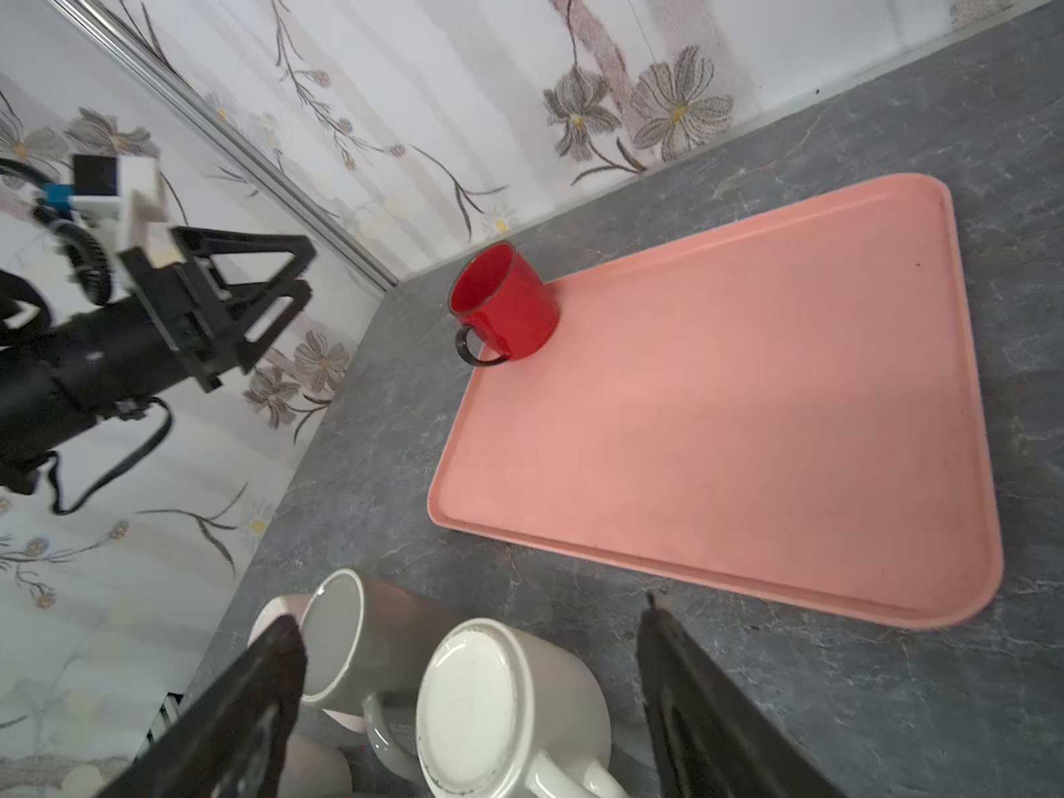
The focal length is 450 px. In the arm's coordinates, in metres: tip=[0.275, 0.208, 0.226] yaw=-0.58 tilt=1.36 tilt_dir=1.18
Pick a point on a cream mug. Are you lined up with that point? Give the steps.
Cream mug: at (475, 705)
Spot straight below the gripper: (780, 774)
Gap right in the picture: about -0.114 m
Gap up in the picture: about 0.032 m
Picture right, in the arm's axes = (cos(yaw), sin(yaw)) = (cos(-0.58), sin(-0.58)) = (0.836, -0.548)
Picture up, in the arm's axes = (-sin(yaw), cos(yaw)) = (0.548, 0.836)
Move = gap right * picture right + gap up * picture up = -0.114 * (0.836, -0.548) + 0.032 * (0.548, 0.836) = (-0.078, 0.089) m
Target = tip + move = (0.275, 0.208) + (-0.078, 0.089) = (0.197, 0.297) m
Distance to move = sqrt((-0.078)^2 + 0.089^2) = 0.118 m
Lined up (within 0.02 m)? 0.118 >= 0.02, so no
